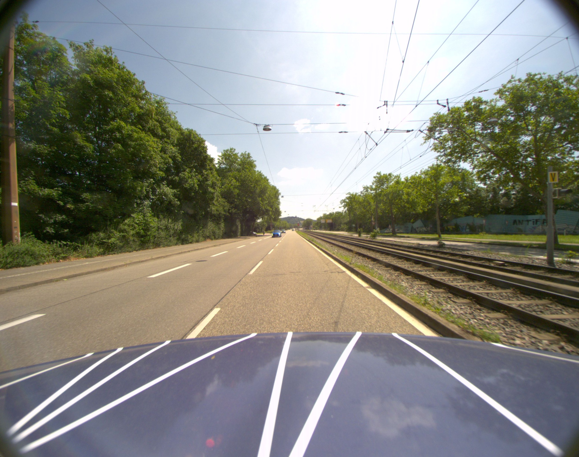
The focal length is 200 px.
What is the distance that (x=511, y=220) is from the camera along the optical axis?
41713mm

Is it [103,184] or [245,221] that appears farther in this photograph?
[245,221]

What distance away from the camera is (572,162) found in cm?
1707

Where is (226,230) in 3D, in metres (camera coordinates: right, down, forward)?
(-11.46, -0.05, 36.48)

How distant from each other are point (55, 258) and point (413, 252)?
2024cm

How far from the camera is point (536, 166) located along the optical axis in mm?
15624

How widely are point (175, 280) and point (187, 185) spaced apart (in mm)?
16735

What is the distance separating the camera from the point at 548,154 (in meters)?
17.0

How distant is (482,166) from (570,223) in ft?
112

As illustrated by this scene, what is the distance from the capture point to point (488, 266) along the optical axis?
325 inches

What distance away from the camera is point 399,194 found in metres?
33.8

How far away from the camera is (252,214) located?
53.6 m

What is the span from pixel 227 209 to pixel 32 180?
23112 millimetres

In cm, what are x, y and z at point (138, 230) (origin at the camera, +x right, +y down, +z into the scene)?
(-1183, 1, 1582)

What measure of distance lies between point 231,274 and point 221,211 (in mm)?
26253

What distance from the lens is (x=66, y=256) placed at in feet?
35.7

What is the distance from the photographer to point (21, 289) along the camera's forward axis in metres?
6.41

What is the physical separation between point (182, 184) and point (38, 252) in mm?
13088

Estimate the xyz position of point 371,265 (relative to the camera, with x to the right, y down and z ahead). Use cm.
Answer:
(367, 157, 922)

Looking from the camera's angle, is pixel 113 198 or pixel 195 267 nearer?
pixel 195 267

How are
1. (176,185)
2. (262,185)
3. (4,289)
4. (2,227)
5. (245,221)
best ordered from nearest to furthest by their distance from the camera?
(4,289), (2,227), (176,185), (262,185), (245,221)

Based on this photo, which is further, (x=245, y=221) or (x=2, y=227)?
(x=245, y=221)

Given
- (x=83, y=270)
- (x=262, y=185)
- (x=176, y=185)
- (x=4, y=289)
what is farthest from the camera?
(x=262, y=185)
